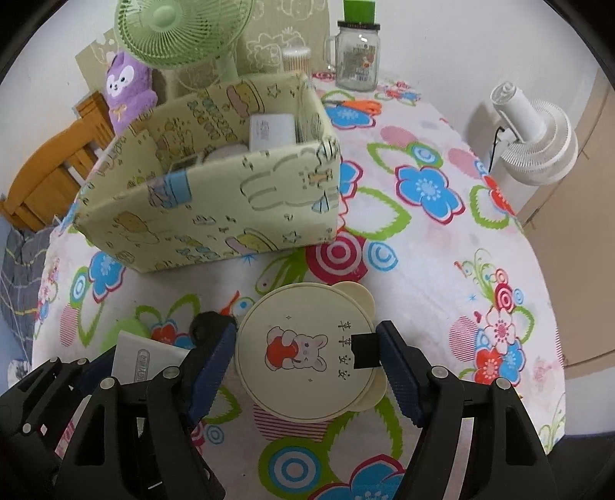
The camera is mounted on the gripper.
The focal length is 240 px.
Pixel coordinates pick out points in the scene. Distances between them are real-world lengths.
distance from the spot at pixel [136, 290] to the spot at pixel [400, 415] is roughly 255 mm
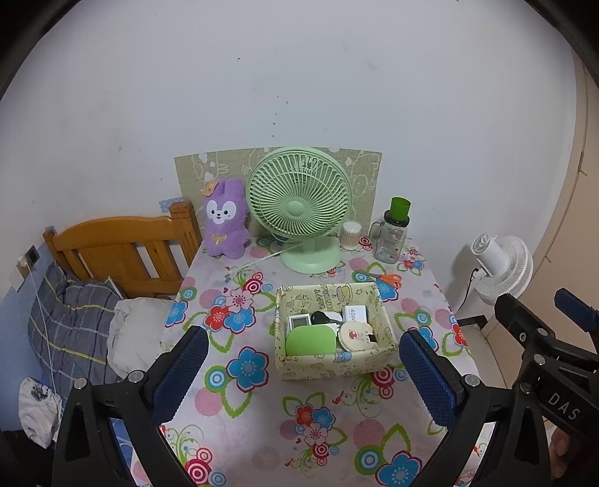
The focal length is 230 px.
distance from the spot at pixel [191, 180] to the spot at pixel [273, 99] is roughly 335 mm
